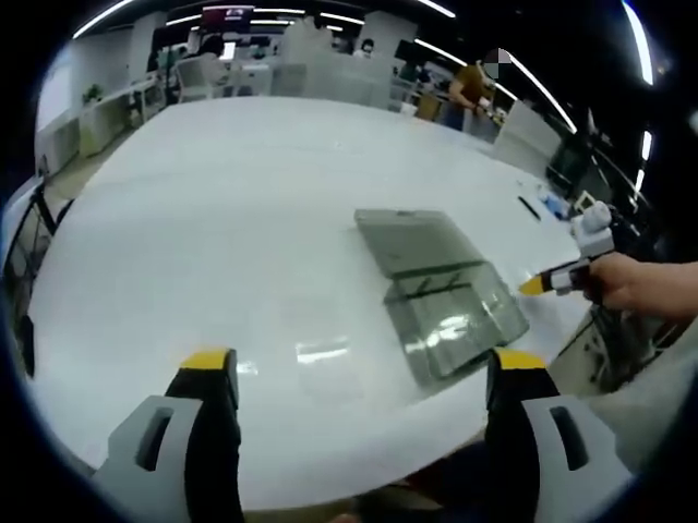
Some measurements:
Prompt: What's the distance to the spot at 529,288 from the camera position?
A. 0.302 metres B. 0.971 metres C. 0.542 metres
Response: A.

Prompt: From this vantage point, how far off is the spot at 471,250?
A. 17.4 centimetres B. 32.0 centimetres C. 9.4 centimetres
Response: B.

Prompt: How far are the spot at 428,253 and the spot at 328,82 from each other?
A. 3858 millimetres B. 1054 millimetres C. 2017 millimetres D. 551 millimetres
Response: B.

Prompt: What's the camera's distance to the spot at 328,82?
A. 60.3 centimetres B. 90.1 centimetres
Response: B.

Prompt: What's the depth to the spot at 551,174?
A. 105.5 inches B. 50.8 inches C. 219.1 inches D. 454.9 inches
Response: B.

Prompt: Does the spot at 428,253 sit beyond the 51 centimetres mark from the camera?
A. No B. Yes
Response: A.

